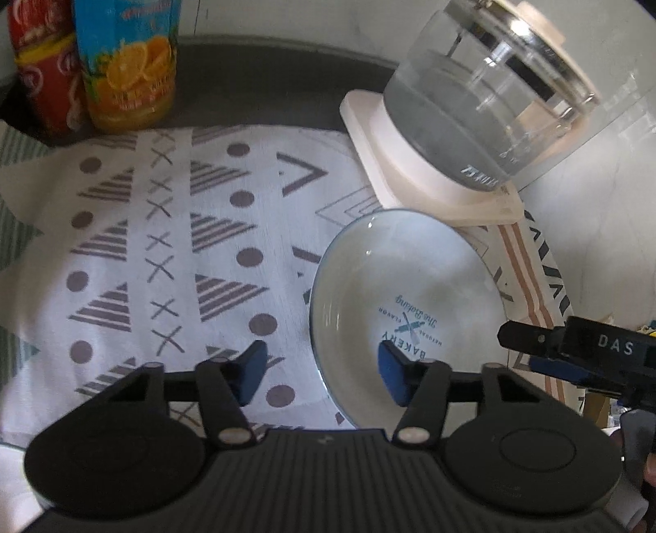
<question>Depth to point (365, 52), please.</question>
<answer>Looks like 11.3 inches.</answer>
<question>Which is farther from the spot the photo was taken from, the patterned cloth located at (172, 230) or the white bowl located at (410, 295)?</question>
<answer>The white bowl, I'd say.</answer>
<question>What is the distance between the camera and point (347, 318)?</question>
<answer>It's roughly 8.1 inches from the lens.</answer>
<question>Along the viewing direction, how far away is point (433, 427)?</question>
<answer>Its depth is about 2.5 inches.</answer>
<question>So how far away from us is point (263, 30) in this picture?</question>
<answer>9.1 inches.</answer>
<question>Any idea how far point (433, 427) is from the patterned cloth located at (172, 230)?</question>
<answer>My estimate is 7.7 inches.</answer>
<question>Which is the more distant of point (114, 64) and point (406, 123)?</question>
<answer>That would be point (406, 123).</answer>
